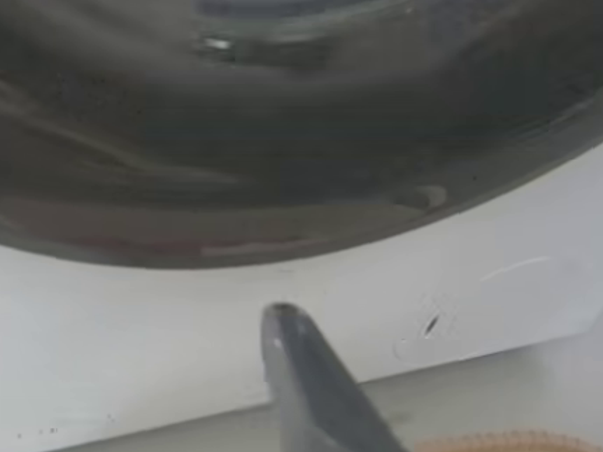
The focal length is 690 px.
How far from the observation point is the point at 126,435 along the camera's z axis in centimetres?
51.7

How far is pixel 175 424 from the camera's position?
0.530 metres

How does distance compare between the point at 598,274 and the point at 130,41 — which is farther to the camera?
the point at 598,274

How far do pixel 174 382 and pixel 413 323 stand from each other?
6.93 inches

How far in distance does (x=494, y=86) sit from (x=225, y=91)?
122mm

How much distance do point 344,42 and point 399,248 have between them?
15.7cm

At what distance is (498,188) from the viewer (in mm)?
378

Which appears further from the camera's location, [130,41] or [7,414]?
[7,414]

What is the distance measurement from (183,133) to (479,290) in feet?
0.939

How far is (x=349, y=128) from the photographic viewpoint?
1.099 ft

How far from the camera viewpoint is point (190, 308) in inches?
16.22

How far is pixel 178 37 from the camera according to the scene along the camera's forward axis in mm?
298

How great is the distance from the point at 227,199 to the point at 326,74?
7.1 centimetres

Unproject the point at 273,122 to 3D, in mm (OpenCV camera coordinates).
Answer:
(-13, -47, 323)

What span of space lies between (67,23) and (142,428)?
1.064 feet

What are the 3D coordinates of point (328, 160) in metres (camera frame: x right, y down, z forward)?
(0.011, -0.031, 0.338)

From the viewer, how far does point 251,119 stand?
318mm

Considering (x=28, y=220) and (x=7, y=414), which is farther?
(x=7, y=414)

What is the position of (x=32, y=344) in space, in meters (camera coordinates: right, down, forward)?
(-0.154, 0.069, 0.378)

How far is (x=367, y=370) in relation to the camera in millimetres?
545

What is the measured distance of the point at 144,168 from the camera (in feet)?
0.990
